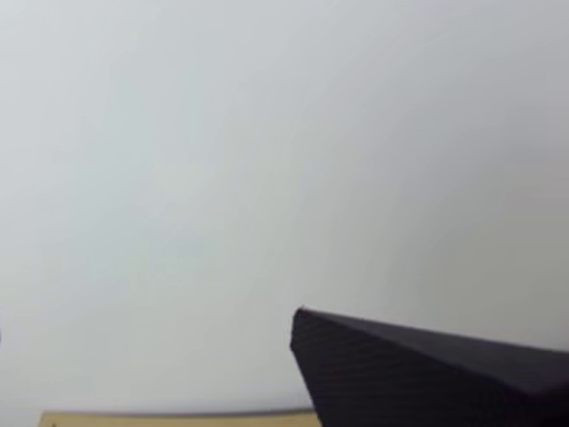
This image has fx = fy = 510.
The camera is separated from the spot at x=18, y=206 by 463 mm.
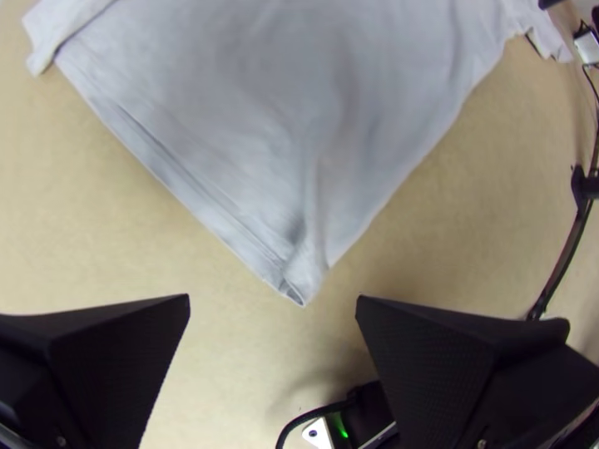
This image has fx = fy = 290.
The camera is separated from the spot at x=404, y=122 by 191 mm.
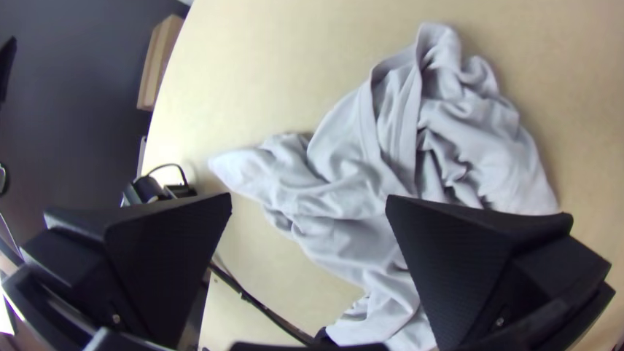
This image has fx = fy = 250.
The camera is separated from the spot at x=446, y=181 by 228 mm.
